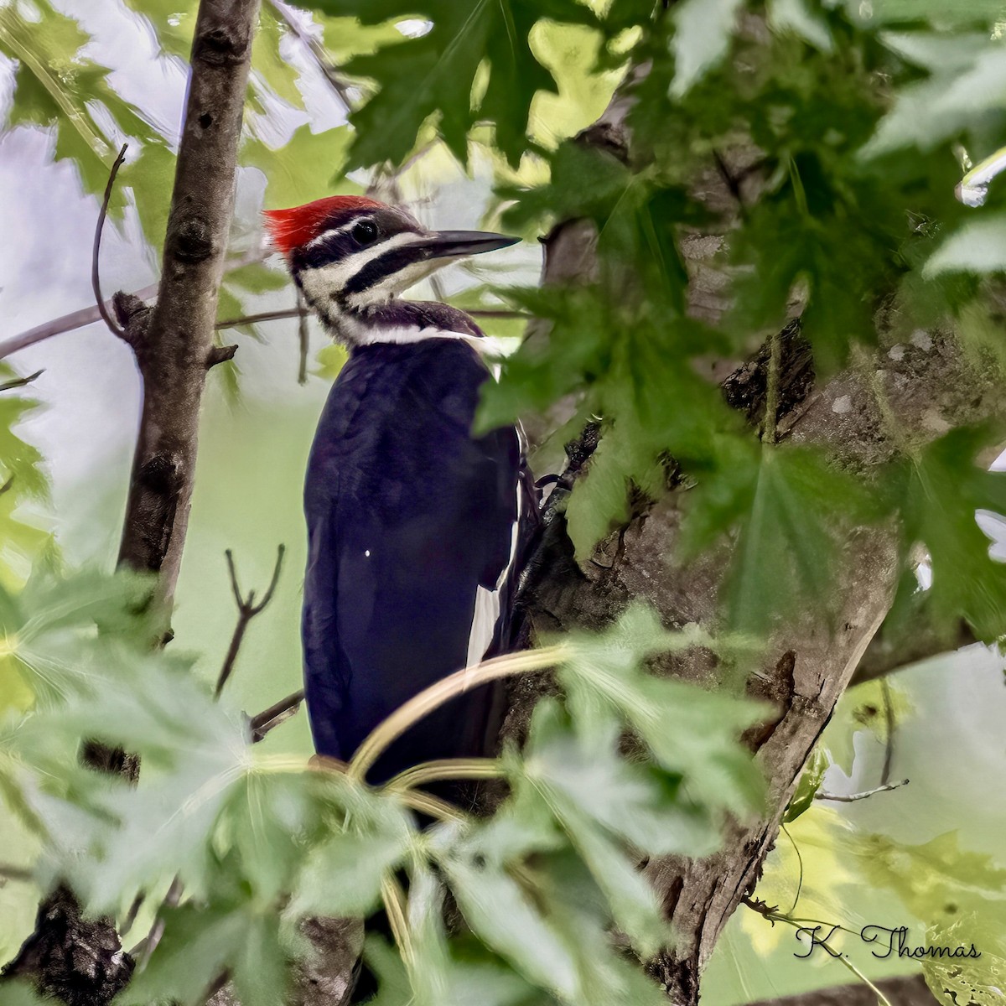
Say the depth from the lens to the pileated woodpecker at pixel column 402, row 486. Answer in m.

0.670 meters

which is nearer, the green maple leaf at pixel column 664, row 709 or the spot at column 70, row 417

the green maple leaf at pixel column 664, row 709

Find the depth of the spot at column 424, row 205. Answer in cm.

72.9 centimeters

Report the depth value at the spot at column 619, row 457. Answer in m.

0.558 meters

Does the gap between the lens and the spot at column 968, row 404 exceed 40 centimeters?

yes

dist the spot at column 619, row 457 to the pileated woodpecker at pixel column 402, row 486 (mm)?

152 millimeters

